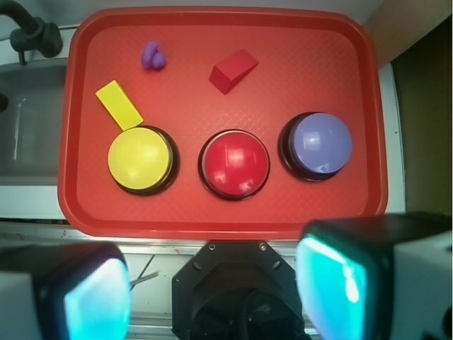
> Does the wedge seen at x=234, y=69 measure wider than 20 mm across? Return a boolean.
true
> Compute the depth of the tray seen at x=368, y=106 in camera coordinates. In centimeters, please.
29.9 cm
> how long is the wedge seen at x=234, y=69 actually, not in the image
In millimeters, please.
62 mm
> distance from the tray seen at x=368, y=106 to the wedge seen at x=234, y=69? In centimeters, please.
18.5 cm
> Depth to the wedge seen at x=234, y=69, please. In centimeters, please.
28.7 cm
